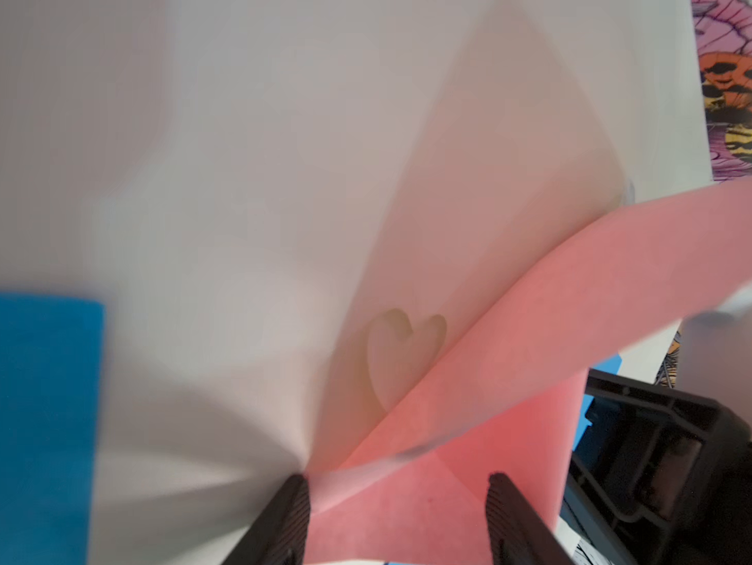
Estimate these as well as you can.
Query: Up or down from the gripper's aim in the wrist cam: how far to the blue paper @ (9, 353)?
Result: 0.059 metres up
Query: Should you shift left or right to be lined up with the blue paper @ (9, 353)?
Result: Left
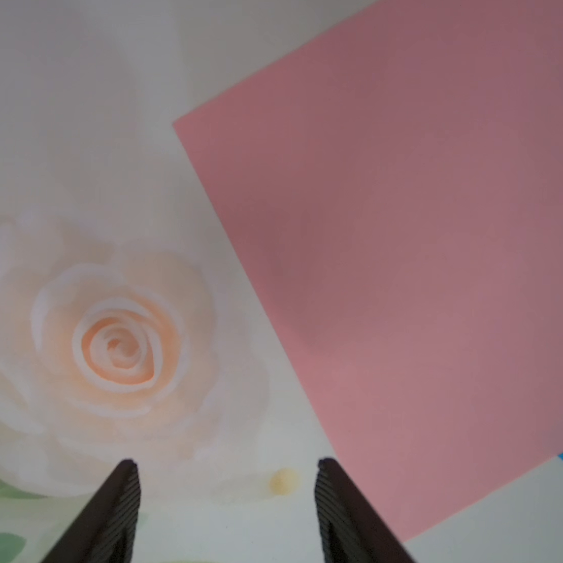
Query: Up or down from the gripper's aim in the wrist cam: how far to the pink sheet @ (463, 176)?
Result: 0.067 metres up
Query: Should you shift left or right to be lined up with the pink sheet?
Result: Right
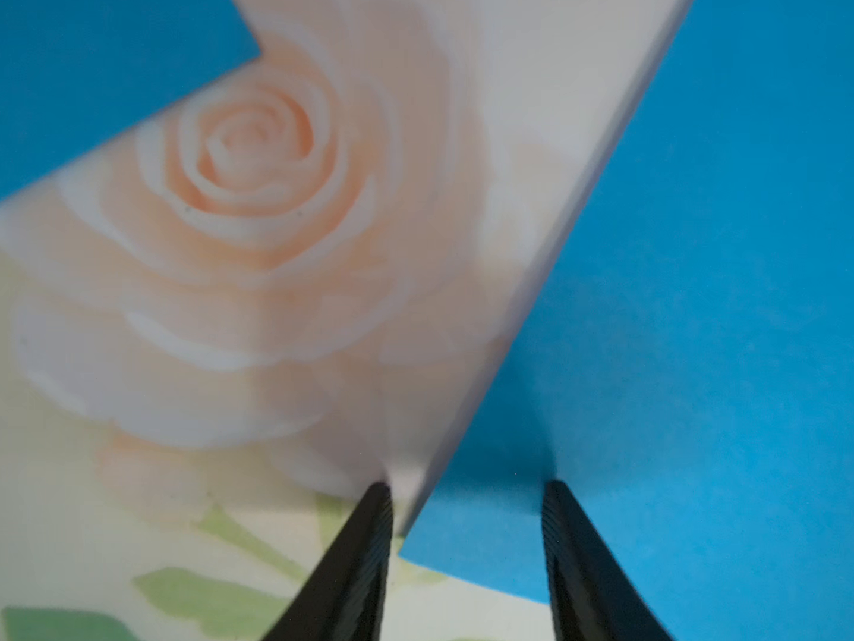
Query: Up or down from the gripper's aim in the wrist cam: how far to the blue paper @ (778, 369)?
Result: 0.030 metres up
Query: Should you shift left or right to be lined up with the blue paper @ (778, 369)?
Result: Right
